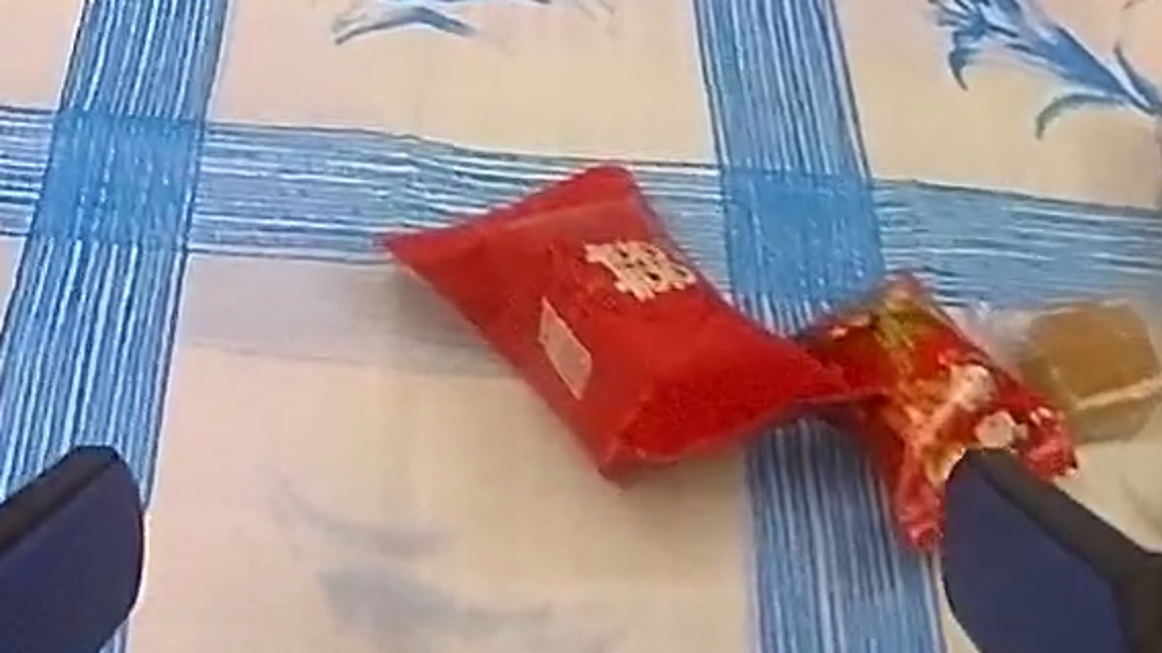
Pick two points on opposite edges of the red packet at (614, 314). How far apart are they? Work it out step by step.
Real size ≈ 2.8 cm
Edges: (537, 390), (679, 251)
Size in pixels = sqrt((679 - 537)^2 + (390 - 251)^2) = 199 px
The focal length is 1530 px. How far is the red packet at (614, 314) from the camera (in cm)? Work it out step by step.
Depth = focal length * real size / size in pixels = 1530 * 2.8 / 199 = 21.5 cm
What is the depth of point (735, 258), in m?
0.252
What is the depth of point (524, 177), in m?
0.258
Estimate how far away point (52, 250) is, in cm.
23.4
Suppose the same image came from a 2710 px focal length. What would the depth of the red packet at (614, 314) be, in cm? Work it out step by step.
Depth = focal length * real size / size in pixels = 2710 * 2.8 / 199 = 38.1 cm
